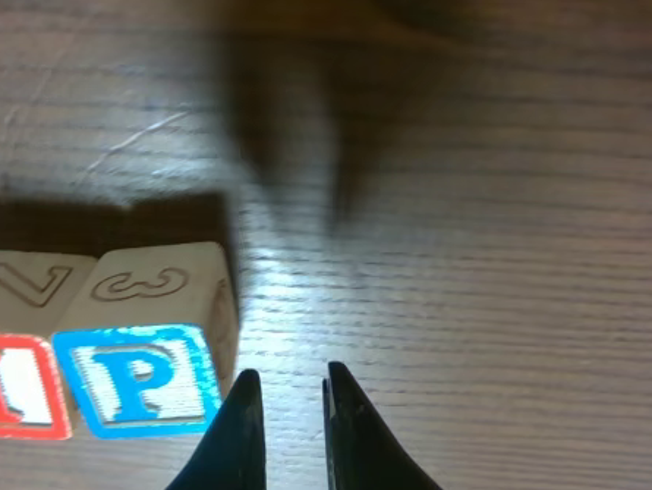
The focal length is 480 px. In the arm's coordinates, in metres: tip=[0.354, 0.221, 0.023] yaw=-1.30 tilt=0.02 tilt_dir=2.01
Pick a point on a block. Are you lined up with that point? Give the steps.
Block: pixel (144, 342)
Spot straight below the gripper: (284, 315)
Gap right in the picture: about -0.026 m
Gap up in the picture: about 0.015 m (measured in the arm's xy plane; from this camera angle, the point appears below the landing spot)
Picture right, in the arm's axes = (cos(yaw), sin(yaw)) = (cos(-1.30), sin(-1.30)) = (0.267, -0.964)
Picture up, in the arm's axes = (-sin(yaw), cos(yaw)) = (0.964, 0.267)
Move = gap right * picture right + gap up * picture up = -0.026 * (0.267, -0.964) + 0.015 * (0.964, 0.267) = (0.008, 0.029) m
New position = tip + move = (0.354, 0.221) + (0.008, 0.029) = (0.362, 0.250) m
Distance to move = sqrt(0.008^2 + 0.029^2) = 0.030 m
Lined up (within 0.02 m)? 0.030 >= 0.02, so no
